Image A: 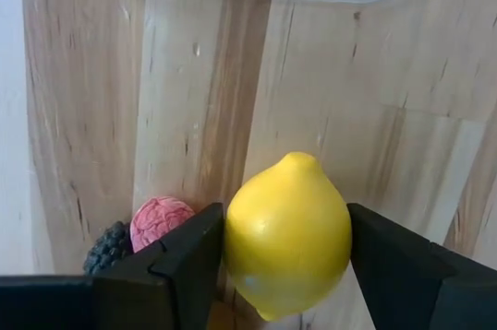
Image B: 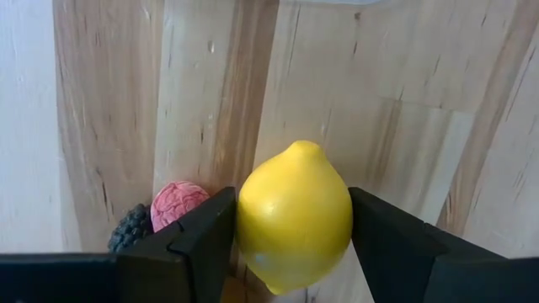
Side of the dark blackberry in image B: left.
